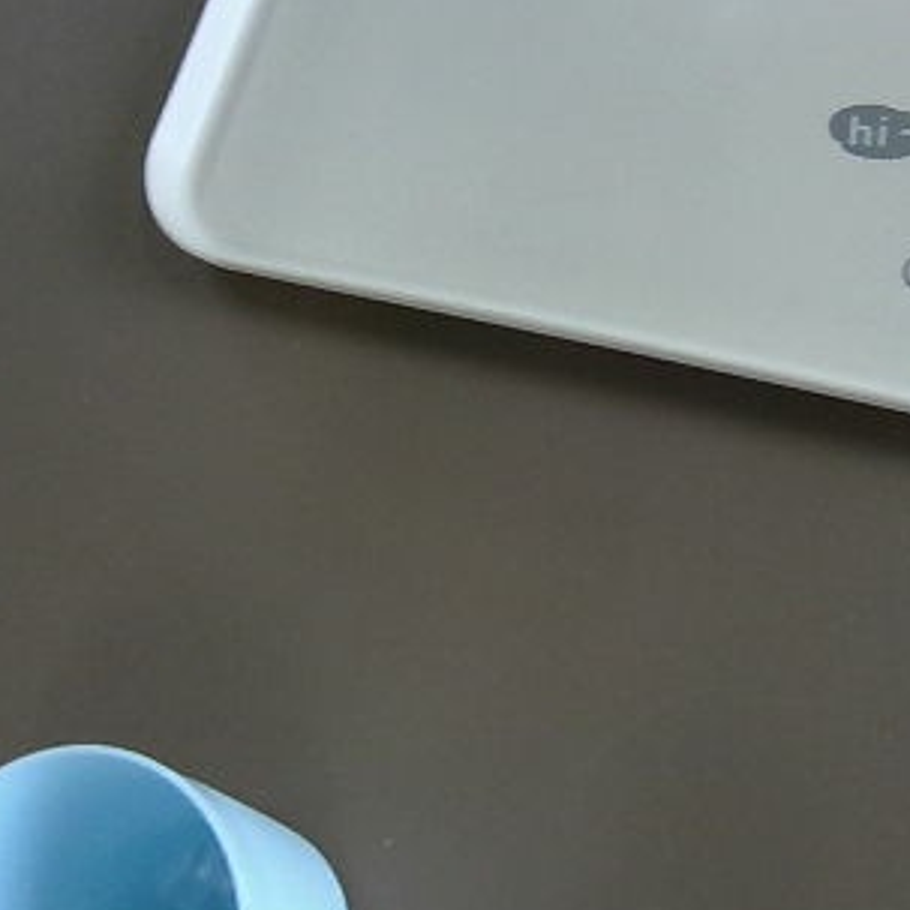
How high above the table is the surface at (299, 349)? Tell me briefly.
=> It's 0.0 cm up.
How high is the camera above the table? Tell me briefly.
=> It's 33.9 cm up.
